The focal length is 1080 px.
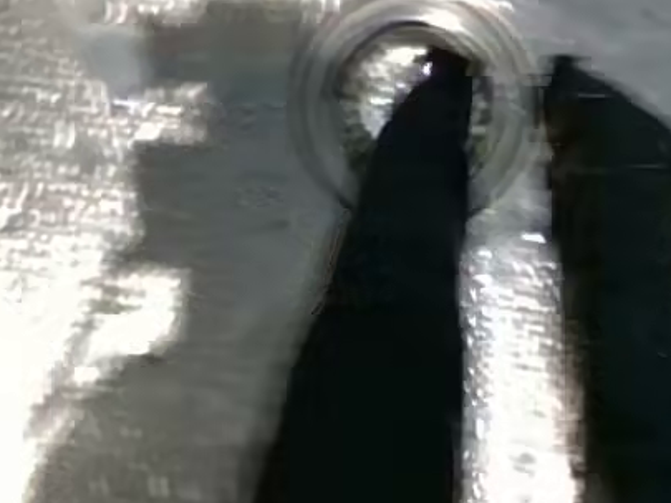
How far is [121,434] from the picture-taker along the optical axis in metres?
0.505

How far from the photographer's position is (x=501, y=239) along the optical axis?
51.2 cm

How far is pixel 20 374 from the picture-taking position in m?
0.505

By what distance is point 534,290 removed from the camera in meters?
0.509

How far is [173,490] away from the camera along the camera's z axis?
504 millimetres
